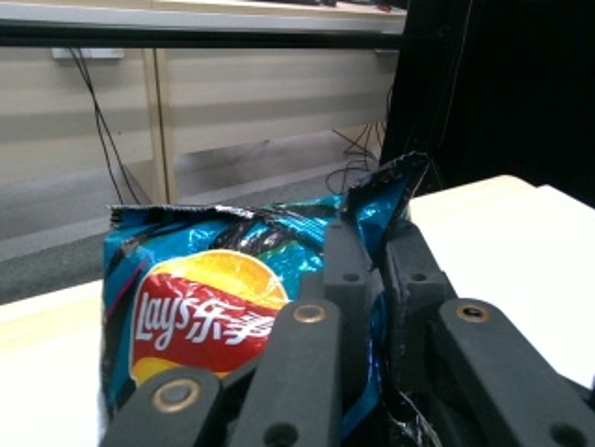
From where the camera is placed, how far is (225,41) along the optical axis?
933 millimetres

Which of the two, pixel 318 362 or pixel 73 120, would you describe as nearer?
pixel 318 362

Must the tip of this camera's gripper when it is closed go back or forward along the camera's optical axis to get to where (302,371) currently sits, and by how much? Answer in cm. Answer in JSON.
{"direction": "back", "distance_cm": 5.3}

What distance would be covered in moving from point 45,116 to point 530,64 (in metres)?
1.509

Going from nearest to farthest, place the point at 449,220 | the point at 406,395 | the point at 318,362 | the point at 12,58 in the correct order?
the point at 318,362, the point at 406,395, the point at 449,220, the point at 12,58

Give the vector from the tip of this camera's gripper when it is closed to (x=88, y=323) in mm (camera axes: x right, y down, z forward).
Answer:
(-183, 71, 218)

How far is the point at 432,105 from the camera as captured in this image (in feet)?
4.726

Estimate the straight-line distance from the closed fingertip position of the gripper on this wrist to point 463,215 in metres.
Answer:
0.455

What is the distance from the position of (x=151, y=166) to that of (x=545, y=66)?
1.373 metres

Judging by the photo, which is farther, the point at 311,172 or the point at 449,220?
the point at 311,172

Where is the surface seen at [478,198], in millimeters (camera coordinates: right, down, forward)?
(261, -36, 561)

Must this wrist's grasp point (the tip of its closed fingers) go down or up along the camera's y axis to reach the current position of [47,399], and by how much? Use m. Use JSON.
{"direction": "down", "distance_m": 0.109}

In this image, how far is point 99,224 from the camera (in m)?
1.517

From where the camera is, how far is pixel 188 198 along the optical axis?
1688 millimetres

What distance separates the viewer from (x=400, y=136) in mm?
1506

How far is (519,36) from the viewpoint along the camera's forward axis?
1.310 m

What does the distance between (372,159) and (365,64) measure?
0.532m

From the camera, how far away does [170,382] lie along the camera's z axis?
0.207ft

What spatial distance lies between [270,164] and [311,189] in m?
0.259

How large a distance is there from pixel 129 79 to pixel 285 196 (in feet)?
2.507

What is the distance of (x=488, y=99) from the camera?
56.62 inches

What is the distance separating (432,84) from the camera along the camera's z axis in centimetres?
139.7

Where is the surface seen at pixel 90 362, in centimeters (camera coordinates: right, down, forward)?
(-14.9, 10.0, 30.4)

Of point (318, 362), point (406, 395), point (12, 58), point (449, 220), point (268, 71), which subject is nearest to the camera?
point (318, 362)

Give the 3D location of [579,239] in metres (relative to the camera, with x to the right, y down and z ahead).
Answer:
(0.372, 0.021, 0.501)

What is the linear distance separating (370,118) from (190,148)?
3.035 feet
